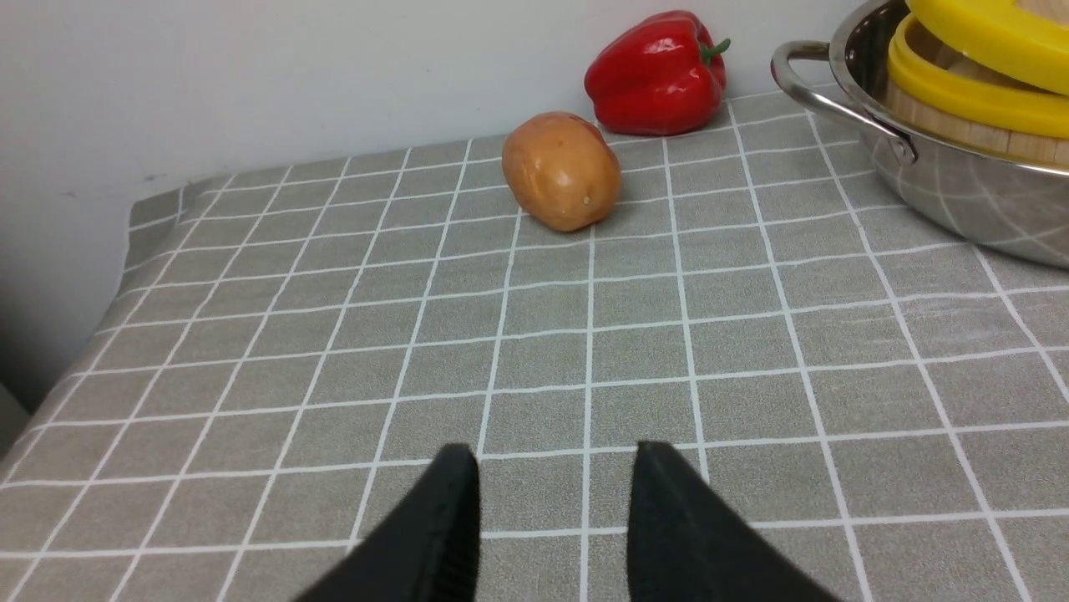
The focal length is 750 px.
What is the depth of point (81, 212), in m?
0.623
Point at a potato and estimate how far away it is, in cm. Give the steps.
Location: (561, 170)
Opposite edges: (533, 118), (591, 225)
Apparent span = sqrt((591 - 533)^2 + (225 - 118)^2) = 122 px
Real span: about 7.0 cm
Depth = focal length * real span / apparent span = 750 * 7.0 / 122 = 43.0 cm
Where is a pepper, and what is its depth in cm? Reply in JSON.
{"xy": [656, 73], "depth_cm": 47.2}
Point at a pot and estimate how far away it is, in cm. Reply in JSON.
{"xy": [961, 193], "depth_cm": 33.3}
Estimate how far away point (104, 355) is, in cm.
43.0
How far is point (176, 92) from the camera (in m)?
0.548
